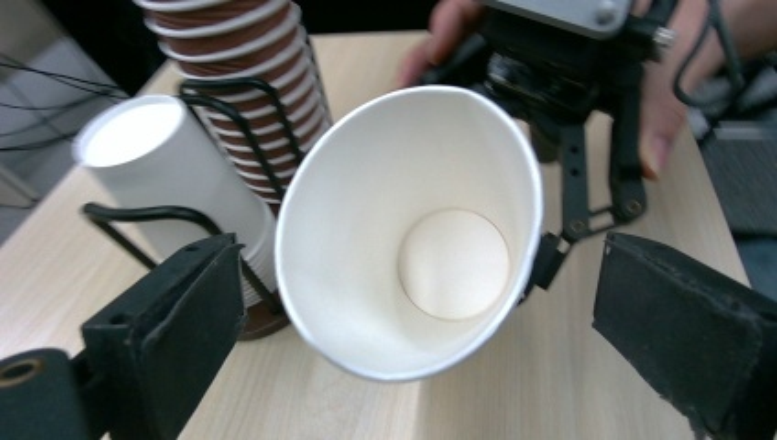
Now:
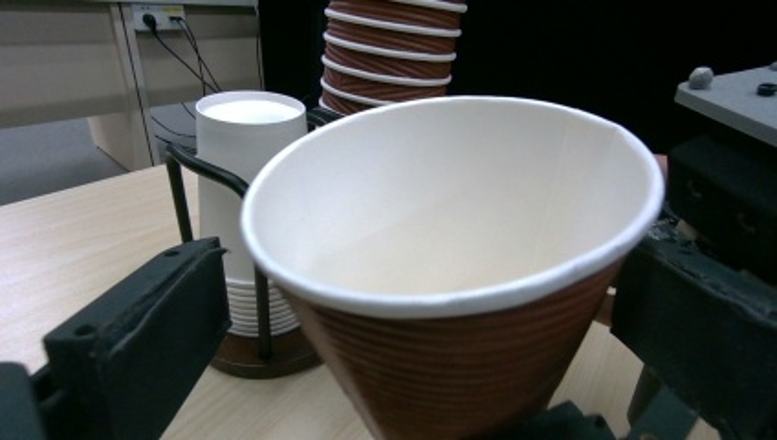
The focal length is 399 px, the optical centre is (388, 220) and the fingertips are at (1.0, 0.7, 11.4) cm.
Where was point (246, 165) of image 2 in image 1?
[169, 190]
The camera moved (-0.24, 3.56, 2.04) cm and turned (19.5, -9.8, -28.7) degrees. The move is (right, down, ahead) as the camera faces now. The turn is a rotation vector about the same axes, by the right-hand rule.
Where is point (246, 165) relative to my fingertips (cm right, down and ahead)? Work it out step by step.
Same point in image 1: (169, 190)
Lens distortion: small
Corrected for the turn = (169, 190) rotated by (-19.5, 9.8, 28.7) degrees = (256, 241)
Parallax in y = 241 - 165 = 76 px
Pixels from centre = 241 - 220 = 21 px
Depth = (focal length * move down - pixels from centre * move ahead) / parallax = (399 * 3.56 - 21 * 2.04) / 76 = (1420.44 - 42.84) / 76 = 1377.6 / 76 = 18.1 cm
Right of the camera = (x - centre x) * depth / focal length = (246 - 388) * 18.1 / 399 = -6.4 cm
Down from the camera = (y - centre y) * depth / focal length = (165 - 220) * 18.1 / 399 = -2.5 cm
Offset = (right, down, depth) - fingertips = (-6.4, -2.5, 18.1) - (1.0, 0.7, 11.4) = (-7.4, -3.2, 6.7) cm
Would the fingertips close on that exact spot? no
